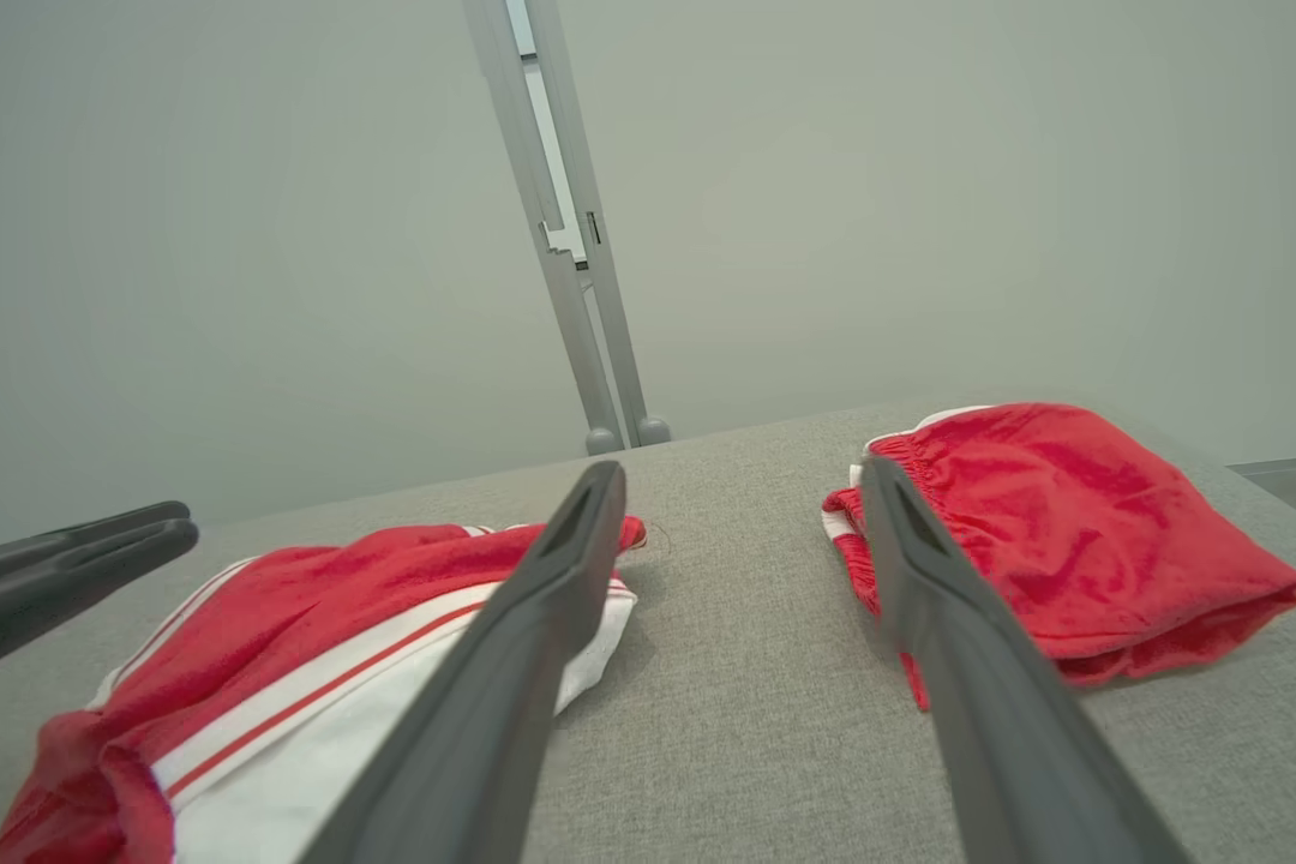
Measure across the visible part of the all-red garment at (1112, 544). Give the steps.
Physical size ≈ 14.6 cm
Edges: (994, 407), (1213, 660)
Size in pixels = √((1213 − 994)² + (660 − 407)²) = 335 px
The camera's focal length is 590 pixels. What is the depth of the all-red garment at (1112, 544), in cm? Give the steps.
Distance = focal length × physical size / size in pixels = 590 × 14.6 / 335 = 25.7 cm
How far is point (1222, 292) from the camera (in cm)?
71.9
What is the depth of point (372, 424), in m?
0.733
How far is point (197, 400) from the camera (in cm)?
69.3
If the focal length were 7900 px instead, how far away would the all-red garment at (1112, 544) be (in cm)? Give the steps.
Distance = focal length × physical size / size in pixels = 7900 × 14.6 / 335 = 344.3 cm
